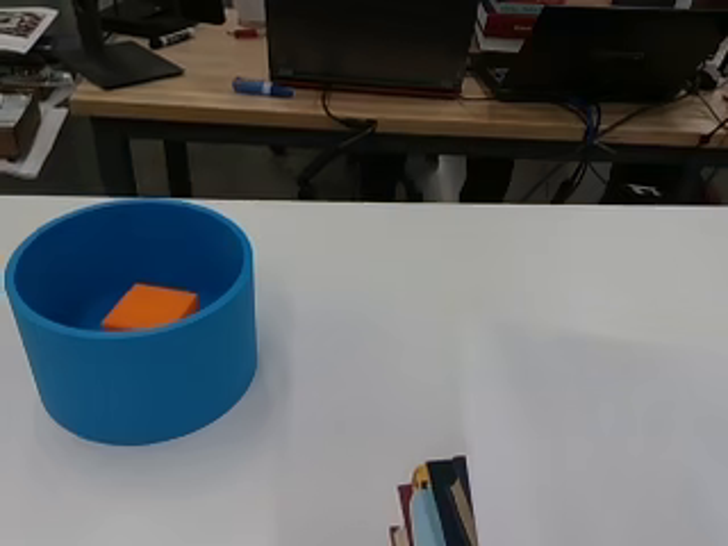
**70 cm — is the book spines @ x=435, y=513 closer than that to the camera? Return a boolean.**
true

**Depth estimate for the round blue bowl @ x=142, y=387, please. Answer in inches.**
roughly 18 in

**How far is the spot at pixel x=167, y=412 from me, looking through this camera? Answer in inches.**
roughly 19 in

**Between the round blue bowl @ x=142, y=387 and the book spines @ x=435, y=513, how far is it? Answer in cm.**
roughly 21 cm

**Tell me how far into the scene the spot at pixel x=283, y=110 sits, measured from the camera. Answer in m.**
roughly 1.22 m

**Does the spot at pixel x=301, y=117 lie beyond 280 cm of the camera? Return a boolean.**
false

